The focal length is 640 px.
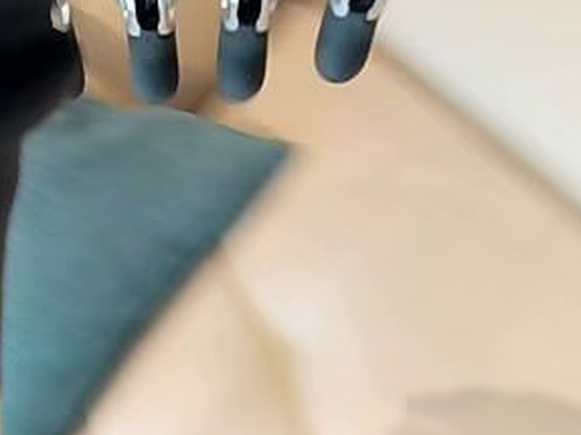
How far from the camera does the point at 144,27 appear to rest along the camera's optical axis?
17.5 centimetres

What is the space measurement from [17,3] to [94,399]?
0.48 m

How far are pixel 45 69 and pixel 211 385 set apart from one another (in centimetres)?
41.0

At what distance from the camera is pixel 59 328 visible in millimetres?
515

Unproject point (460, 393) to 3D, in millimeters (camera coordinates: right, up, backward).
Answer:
(85, -93, -374)

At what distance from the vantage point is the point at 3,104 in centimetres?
5.5

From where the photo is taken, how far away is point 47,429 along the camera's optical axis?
501 millimetres

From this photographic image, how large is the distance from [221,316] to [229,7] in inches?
13.01

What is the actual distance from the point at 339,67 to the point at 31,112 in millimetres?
144

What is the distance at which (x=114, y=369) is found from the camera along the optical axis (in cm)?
48.6

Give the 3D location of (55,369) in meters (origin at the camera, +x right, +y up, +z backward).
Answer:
(-0.193, -0.129, -0.508)

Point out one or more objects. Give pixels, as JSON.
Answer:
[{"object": "blue cushion", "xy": [108, 249]}]

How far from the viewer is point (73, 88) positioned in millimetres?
72

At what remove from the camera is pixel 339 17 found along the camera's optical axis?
6.85 inches

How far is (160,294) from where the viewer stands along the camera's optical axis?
501mm
